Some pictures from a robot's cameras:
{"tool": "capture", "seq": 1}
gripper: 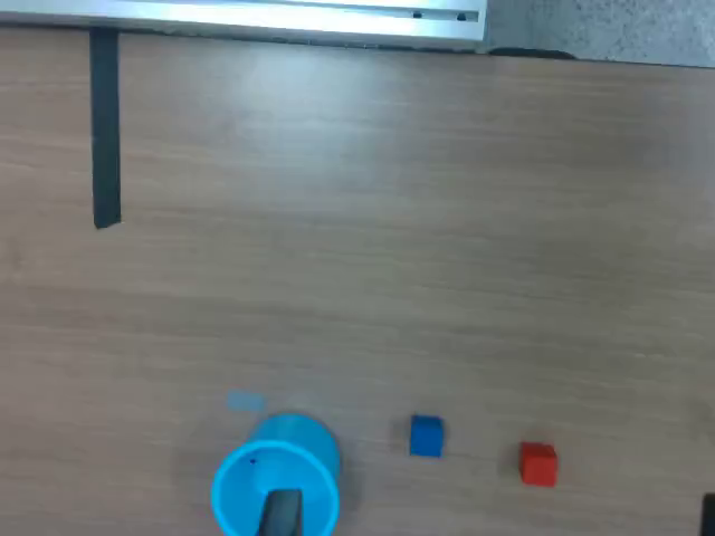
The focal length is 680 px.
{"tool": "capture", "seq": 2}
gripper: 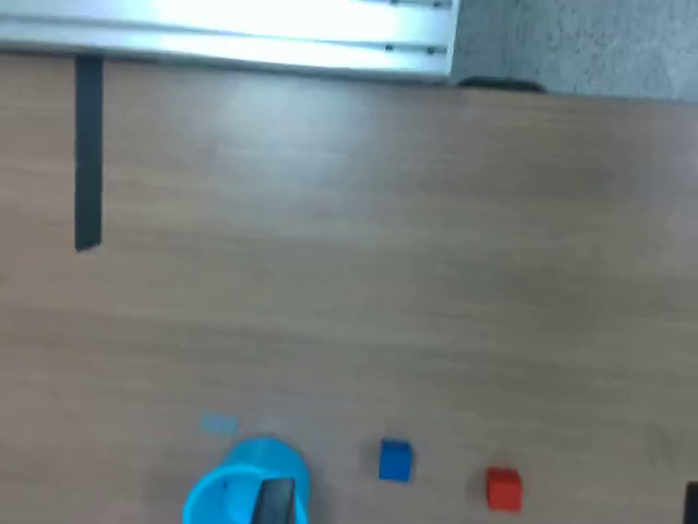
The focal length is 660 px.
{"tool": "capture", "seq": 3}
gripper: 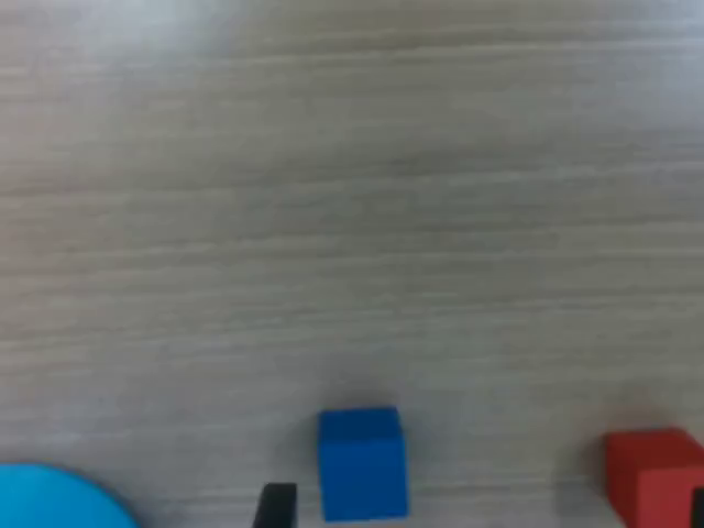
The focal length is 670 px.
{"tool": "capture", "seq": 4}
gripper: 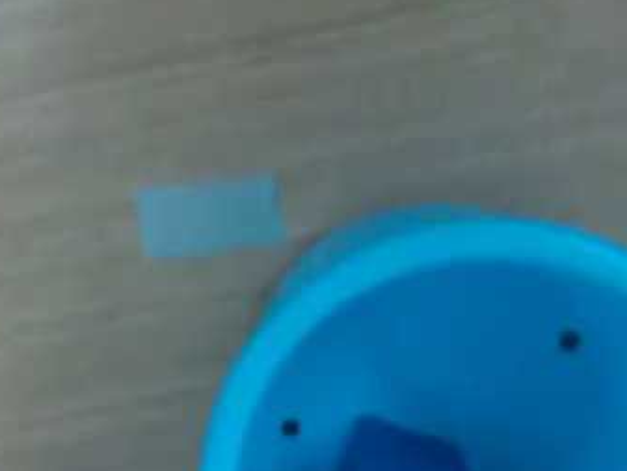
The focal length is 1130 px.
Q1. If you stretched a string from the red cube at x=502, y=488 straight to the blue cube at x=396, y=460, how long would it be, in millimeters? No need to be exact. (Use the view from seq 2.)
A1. About 90 mm apart.

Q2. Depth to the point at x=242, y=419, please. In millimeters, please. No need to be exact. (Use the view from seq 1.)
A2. Estimated at 597 mm.

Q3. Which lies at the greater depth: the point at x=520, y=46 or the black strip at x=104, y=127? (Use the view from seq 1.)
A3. The point at x=520, y=46 is more distant.

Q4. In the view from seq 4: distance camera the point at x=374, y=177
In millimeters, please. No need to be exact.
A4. Approximately 266 mm.

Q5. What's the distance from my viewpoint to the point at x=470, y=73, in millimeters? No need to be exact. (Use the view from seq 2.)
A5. Maybe 1223 mm.

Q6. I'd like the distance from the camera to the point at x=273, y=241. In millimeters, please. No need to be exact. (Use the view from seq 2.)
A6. It's 563 mm away.

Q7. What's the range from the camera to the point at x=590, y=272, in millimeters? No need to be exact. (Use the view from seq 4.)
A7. Roughly 197 mm.

